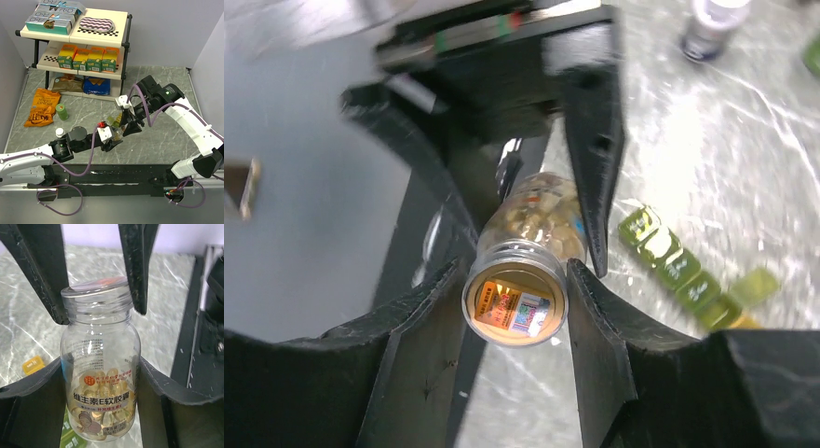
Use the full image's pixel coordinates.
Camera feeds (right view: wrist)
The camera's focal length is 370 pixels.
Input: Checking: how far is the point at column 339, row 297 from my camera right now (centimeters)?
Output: Approximately 44.7 centimeters
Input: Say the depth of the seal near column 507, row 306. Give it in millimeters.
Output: Approximately 137 millimeters
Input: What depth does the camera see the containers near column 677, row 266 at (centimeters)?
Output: Approximately 37.5 centimeters
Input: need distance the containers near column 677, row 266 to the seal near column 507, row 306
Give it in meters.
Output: Approximately 0.288 meters
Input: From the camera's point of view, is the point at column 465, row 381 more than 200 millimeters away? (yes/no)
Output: Yes
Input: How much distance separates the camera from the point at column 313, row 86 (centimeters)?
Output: Approximately 50.1 centimeters
